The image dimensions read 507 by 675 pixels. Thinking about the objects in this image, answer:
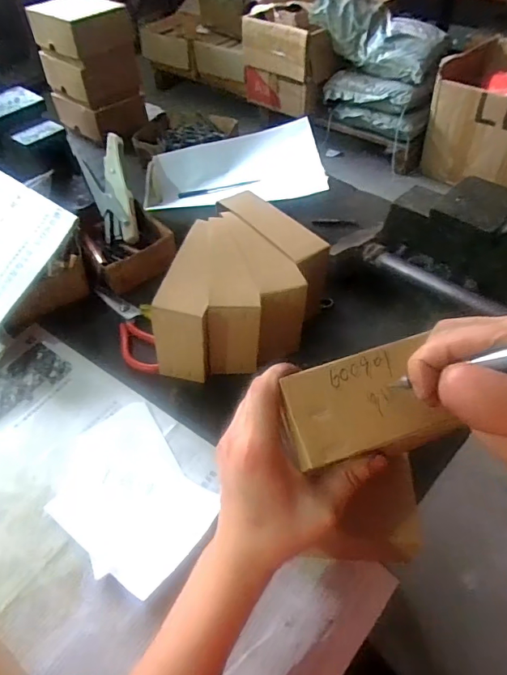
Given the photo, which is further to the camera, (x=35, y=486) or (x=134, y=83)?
(x=134, y=83)

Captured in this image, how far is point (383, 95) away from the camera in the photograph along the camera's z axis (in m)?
1.86

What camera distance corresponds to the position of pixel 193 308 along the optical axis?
1.537 ft

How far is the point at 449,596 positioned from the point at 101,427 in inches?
33.04

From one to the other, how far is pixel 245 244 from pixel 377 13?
5.537 feet

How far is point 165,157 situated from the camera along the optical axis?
76.3 cm

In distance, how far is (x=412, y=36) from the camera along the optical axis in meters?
1.70

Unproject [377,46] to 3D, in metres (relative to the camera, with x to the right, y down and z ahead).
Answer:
(0.470, -1.108, 1.769)

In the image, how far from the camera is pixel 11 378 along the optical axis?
0.59 metres

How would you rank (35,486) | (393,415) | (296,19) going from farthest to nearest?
(296,19)
(35,486)
(393,415)

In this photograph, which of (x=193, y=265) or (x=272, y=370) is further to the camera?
(x=193, y=265)

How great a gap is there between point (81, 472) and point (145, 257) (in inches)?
12.02

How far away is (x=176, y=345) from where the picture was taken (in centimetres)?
49.9

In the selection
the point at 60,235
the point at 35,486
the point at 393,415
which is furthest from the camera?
the point at 60,235

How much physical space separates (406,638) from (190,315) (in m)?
0.88

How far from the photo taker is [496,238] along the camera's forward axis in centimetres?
50.1

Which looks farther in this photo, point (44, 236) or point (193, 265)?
point (44, 236)

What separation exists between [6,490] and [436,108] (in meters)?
1.88

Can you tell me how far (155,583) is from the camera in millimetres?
398

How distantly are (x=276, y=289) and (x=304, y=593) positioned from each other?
0.29 metres

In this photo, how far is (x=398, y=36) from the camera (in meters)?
1.72

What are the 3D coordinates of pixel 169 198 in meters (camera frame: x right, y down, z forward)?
(-0.140, -0.231, 0.774)

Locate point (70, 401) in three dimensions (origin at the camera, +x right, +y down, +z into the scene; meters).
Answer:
(-0.221, 0.077, 0.559)
